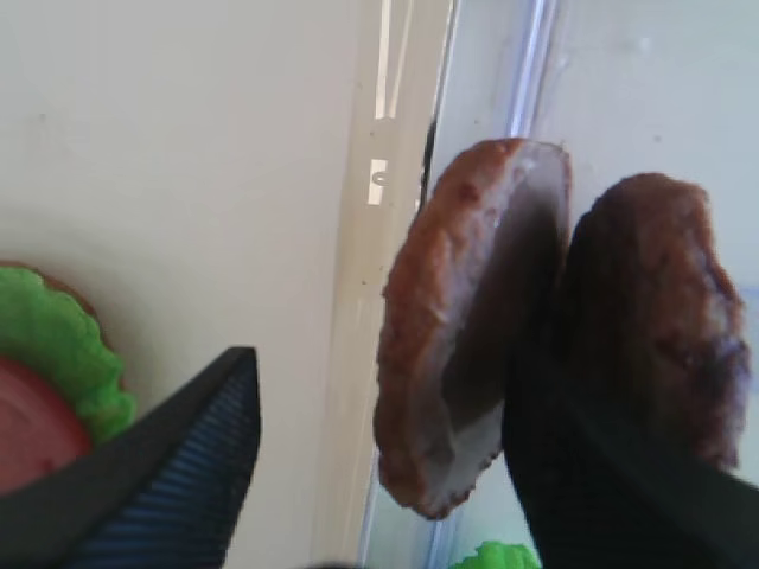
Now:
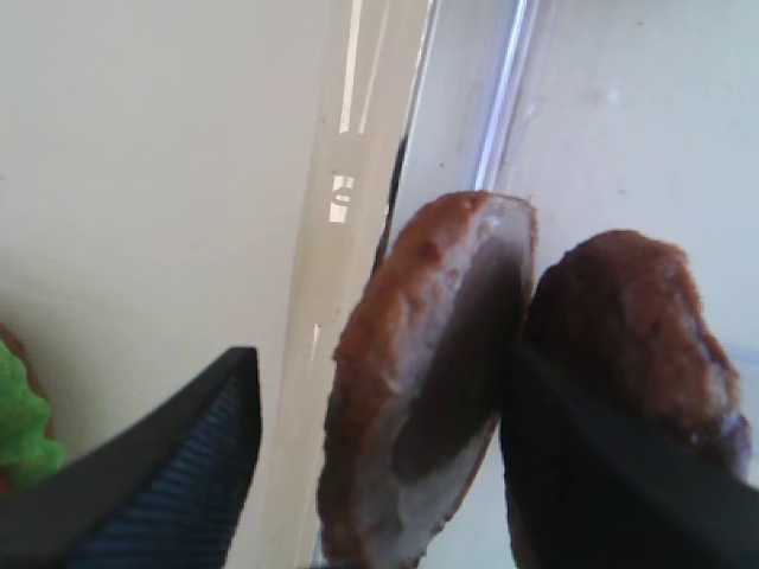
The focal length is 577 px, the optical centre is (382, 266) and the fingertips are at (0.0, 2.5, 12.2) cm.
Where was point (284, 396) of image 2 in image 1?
[333, 351]
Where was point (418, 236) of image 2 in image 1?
[456, 179]
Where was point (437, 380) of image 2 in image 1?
[480, 314]
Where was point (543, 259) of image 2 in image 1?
[578, 207]
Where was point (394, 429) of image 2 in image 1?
[443, 357]
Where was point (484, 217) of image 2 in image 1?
[519, 160]
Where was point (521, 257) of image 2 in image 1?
[556, 205]
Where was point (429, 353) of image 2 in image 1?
[472, 288]
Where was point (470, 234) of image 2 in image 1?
[506, 175]
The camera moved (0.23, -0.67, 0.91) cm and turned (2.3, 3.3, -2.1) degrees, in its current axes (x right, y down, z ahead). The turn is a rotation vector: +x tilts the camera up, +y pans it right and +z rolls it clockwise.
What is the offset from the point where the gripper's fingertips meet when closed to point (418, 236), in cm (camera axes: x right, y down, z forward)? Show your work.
Match in image 1: (456, 179)
Lens distortion: small
With the camera's turn undone = (456, 179) rotated by (-2.3, -3.3, 2.1) degrees = (425, 205)
Disparity in y = 205 - 236 = -31 px
Pixels from centre = 205 - 266 = -61 px
Depth = (focal length * move down - pixels from centre * move ahead) / disparity = (577 * (-0.67) - (-61) * 0.91) / (-31) = (-386.59 - (-55.51)) / (-31) = -331.08 / (-31) = 10.7 cm
Right of the camera = (x - centre x) * depth / focal length = (418 - 382) * 10.7 / 577 = 0.7 cm
Down from the camera = (y - centre y) * depth / focal length = (236 - 266) * 10.7 / 577 = -0.6 cm
Offset = (right, down, depth) - fingertips = (0.7, -0.6, 10.7) - (0.0, 2.5, 12.2) = (0.7, -3.1, -1.5) cm
Between the fingers? no
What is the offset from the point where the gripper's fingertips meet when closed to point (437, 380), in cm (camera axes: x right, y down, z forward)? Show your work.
Match in image 1: (480, 314)
Lens distortion: small
With the camera's turn undone = (480, 314) rotated by (-2.3, -3.3, 2.1) degrees = (444, 340)
Disparity in y = 340 - 380 = -40 px
Pixels from centre = 340 - 266 = 74 px
Depth = (focal length * move down - pixels from centre * move ahead) / disparity = (577 * (-0.67) - 74 * 0.91) / (-40) = (-386.59 - 67.34) / (-40) = -453.93 / (-40) = 11.3 cm
Right of the camera = (x - centre x) * depth / focal length = (437 - 382) * 11.3 / 577 = 1.1 cm
Down from the camera = (y - centre y) * depth / focal length = (380 - 266) * 11.3 / 577 = 2.2 cm
Offset = (right, down, depth) - fingertips = (1.1, 2.2, 11.3) - (0.0, 2.5, 12.2) = (1.1, -0.3, -0.9) cm
Between the fingers? yes
